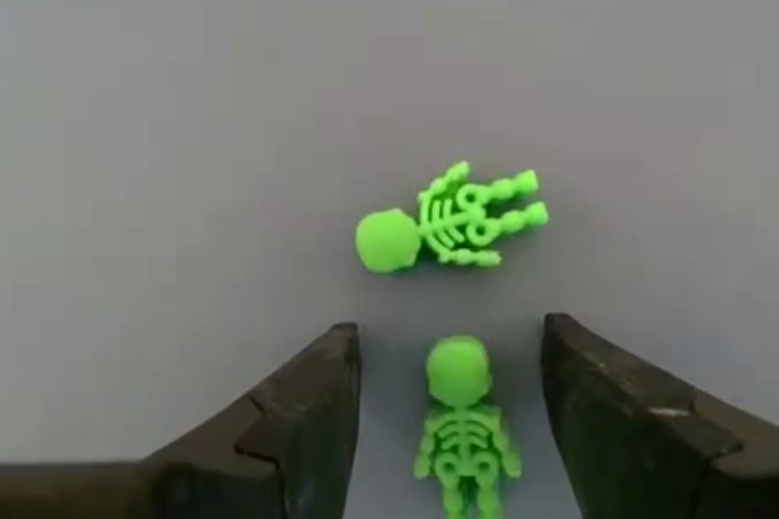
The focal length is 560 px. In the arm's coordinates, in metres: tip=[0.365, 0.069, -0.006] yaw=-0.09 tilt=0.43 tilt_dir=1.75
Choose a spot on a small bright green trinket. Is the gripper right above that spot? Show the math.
Small bright green trinket: pixel (467, 450)
Where the gripper would land: (447, 353)
Error right in the picture: about 0.004 m
Error up in the picture: about -0.018 m
Picture right, in the arm's axes = (cos(yaw), sin(yaw)) = (cos(-0.09), sin(-0.09)) = (0.996, -0.090)
Picture up, in the arm's axes = (-sin(yaw), cos(yaw)) = (0.090, 0.996)
Move = error right * picture right + error up * picture up = 0.004 * (0.996, -0.090) + (-0.018) * (0.090, 0.996) = (0.002, -0.018) m
New position = tip + move = (0.365, 0.069) + (0.002, -0.018) = (0.367, 0.051) m
Distance to move = sqrt(0.002^2 + (-0.018)^2) = 0.018 m
Lined up (within 0.02 m)? 0.018 < 0.02, so yes
